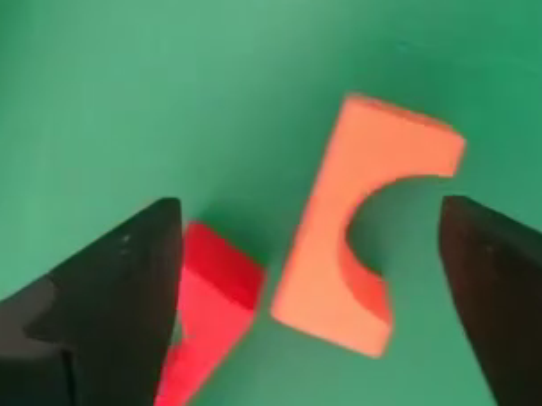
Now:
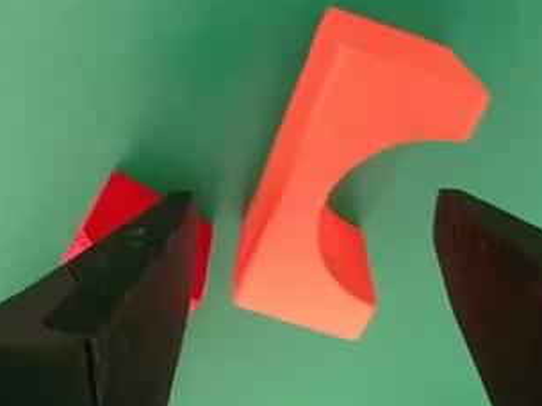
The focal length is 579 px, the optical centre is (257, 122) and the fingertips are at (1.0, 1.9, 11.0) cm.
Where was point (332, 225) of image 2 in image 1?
[351, 255]
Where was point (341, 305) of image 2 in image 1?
[360, 322]
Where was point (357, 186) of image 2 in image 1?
[378, 238]
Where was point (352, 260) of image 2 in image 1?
[369, 285]
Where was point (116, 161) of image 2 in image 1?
[196, 212]
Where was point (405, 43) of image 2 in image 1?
[407, 112]
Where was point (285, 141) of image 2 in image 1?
[315, 190]
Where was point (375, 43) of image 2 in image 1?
[379, 108]
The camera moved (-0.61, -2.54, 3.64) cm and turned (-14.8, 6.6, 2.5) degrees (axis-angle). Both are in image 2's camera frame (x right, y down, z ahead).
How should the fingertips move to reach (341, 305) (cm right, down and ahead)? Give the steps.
Match in image 1: (360, 322)
Lens distortion: small
With the camera's turn undone = (360, 322) rotated by (14.8, -6.6, -2.5) degrees = (293, 161)
Disparity in y = 161 − 305 = -144 px
Pixels from centre = 161 − 122 = 39 px
Depth = (focal length × move down − pixels from centre × move ahead) ÷ disparity = (579 × (-2.54) − 39 × 3.64) ÷ (-144) = (-1470.66 − 141.96) ÷ (-144) = -1612.62 ÷ (-144) = 11.2 cm
Right of the camera = (x − centre x) × depth ÷ focal length = (341 − 257) × 11.2 ÷ 579 = 1.6 cm
Down from the camera = (y − centre y) × depth ÷ focal length = (305 − 122) × 11.2 ÷ 579 = 3.5 cm
From the fingertips = (right, down, depth) − fingertips = (1.6, 3.5, 11.2) − (1.0, 1.9, 11.0) = (0.6, 1.6, 0.2) cm
Between the fingers? maybe
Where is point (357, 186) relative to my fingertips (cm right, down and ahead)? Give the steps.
Match in image 1: (378, 238)
Lens distortion: small
With the camera's turn undone = (378, 238) rotated by (14.8, -6.6, -2.5) degrees = (310, 82)
Disparity in y = 82 − 186 = -104 px
Pixels from centre = 82 − 122 = -40 px
Depth = (focal length × move down − pixels from centre × move ahead) ÷ disparity = (579 × (-2.54) − (-40) × 3.64) ÷ (-104) = (-1470.66 − (-145.6)) ÷ (-104) = -1325.06 ÷ (-104) = 12.7 cm
Right of the camera = (x − centre x) × depth ÷ focal length = (357 − 257) × 12.7 ÷ 579 = 2.2 cm
Down from the camera = (y − centre y) × depth ÷ focal length = (186 − 122) × 12.7 ÷ 579 = 1.4 cm
From the fingertips = (right, down, depth) − fingertips = (2.2, 1.4, 12.7) − (1.0, 1.9, 11.0) = (1.2, -0.5, 1.7) cm
Between the fingers? no
